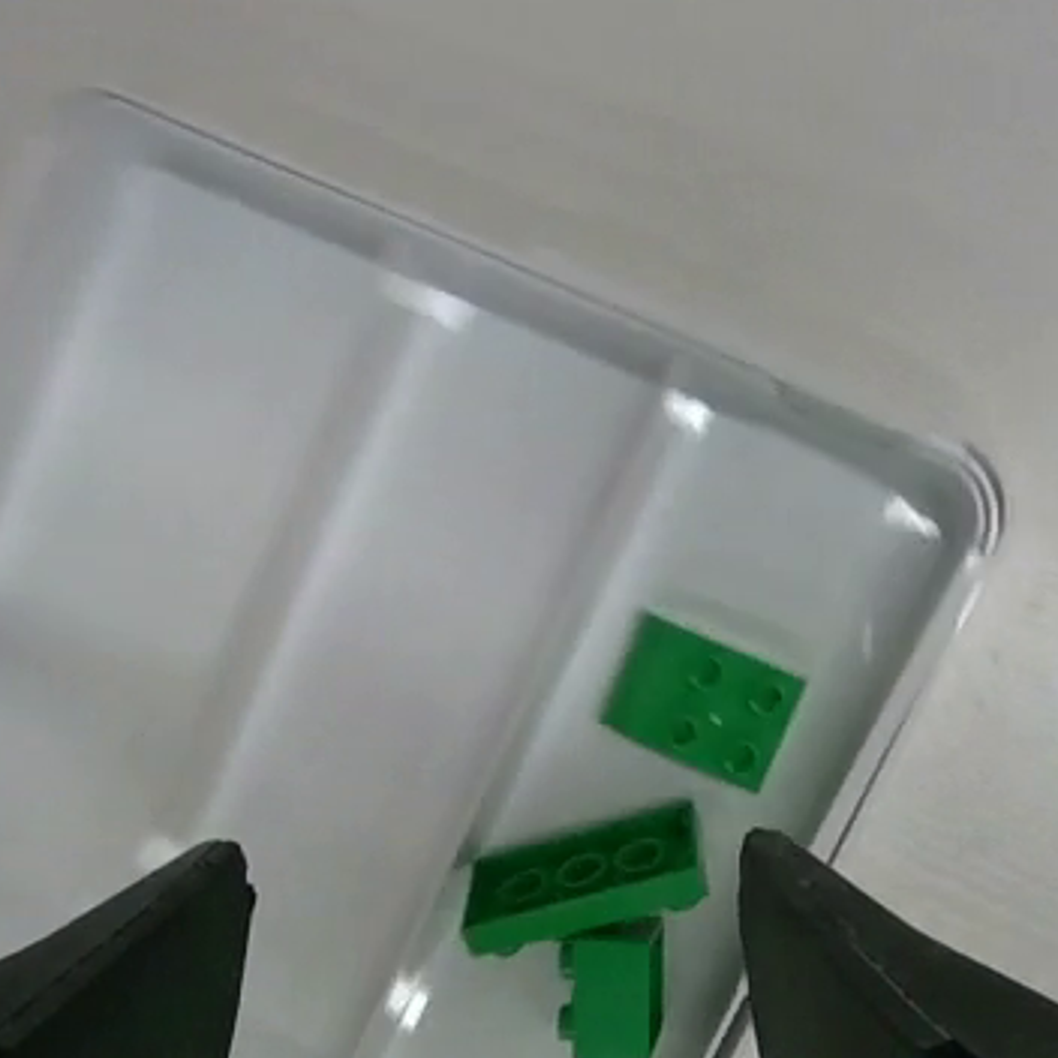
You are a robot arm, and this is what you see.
(1) After a pan to centre the green lego located at [713, 707] that goes twice as far as needed, on which side of centre does the green lego located at [713, 707] end up, right or left?
Solution: left
(2) Which way should I slide the picture under the crop box to centre the green lego located at [713, 707], right or left?
Solution: left
